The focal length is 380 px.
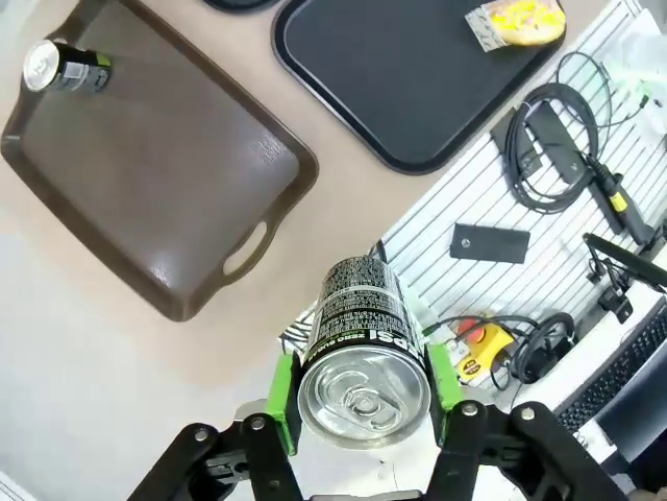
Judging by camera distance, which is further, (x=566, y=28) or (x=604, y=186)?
(x=604, y=186)

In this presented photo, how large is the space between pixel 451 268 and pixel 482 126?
0.304 metres

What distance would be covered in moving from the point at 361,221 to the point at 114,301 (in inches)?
14.45

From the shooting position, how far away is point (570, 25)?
1.248ft

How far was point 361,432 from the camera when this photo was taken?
0.130m

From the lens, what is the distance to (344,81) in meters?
0.398

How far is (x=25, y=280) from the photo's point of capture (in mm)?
448

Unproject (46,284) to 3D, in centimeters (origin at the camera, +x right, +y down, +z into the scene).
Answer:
(-45.2, 2.3, 45.4)

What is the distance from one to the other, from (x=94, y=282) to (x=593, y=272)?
88.7cm

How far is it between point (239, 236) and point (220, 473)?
0.390 meters

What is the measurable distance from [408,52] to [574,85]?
41.3 cm

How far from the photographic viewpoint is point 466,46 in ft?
1.280

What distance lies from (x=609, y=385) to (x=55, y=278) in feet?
3.909

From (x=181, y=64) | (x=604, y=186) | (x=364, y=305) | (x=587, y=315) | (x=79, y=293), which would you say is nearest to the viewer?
(x=364, y=305)

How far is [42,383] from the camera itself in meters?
0.526

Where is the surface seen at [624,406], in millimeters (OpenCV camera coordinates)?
(786, 378, 783)

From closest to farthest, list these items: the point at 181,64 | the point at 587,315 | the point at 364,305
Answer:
the point at 364,305, the point at 181,64, the point at 587,315

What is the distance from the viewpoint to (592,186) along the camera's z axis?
0.632 m

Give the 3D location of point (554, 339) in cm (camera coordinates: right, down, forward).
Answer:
(48.6, 15.9, 75.1)

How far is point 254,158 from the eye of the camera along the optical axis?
16.59 inches

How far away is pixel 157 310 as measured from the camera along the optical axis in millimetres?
457

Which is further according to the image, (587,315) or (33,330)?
(587,315)

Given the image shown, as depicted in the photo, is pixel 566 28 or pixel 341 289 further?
pixel 566 28
